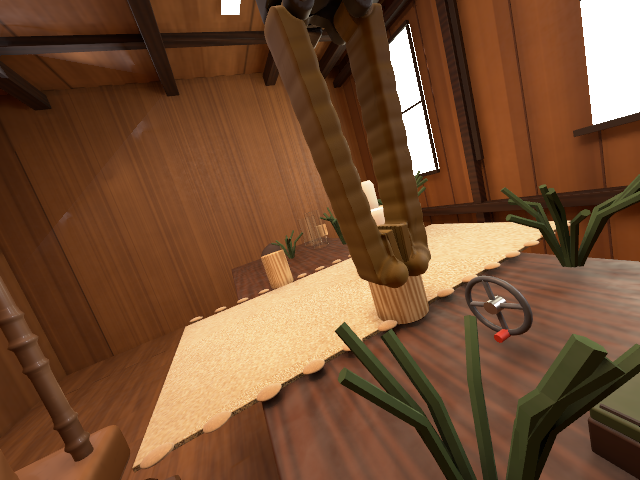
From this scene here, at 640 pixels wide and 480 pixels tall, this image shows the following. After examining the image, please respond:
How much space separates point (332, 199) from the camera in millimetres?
182

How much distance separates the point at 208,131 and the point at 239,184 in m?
0.843

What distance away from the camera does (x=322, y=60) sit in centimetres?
373.7

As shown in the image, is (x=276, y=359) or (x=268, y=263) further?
(x=268, y=263)

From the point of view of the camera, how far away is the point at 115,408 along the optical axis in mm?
2030

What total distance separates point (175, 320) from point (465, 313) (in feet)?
12.565

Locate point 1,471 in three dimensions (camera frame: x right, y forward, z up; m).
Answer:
(-0.713, 0.538, -0.518)

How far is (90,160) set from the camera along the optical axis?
3.003 m

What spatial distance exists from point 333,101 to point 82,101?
3.467 meters

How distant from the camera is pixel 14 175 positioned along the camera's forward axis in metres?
2.756

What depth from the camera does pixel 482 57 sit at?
227.9 cm

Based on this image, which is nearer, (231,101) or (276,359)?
(276,359)

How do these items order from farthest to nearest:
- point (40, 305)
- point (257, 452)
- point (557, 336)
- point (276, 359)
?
point (40, 305) > point (257, 452) > point (276, 359) > point (557, 336)

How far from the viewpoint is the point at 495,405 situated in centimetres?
38.8

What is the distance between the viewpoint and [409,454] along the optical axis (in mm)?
356

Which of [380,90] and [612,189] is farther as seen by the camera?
[612,189]

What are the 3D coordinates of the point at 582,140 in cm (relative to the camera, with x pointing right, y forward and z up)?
(204.7, 187.5, 77.6)

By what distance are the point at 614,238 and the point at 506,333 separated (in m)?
2.445

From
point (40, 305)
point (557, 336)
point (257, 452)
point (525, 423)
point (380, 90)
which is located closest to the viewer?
point (380, 90)

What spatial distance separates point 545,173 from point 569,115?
18.24 inches

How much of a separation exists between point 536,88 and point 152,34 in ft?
11.380

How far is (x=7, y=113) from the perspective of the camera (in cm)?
271.5

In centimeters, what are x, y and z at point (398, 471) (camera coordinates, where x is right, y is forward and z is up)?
(11.1, 33.9, -32.7)
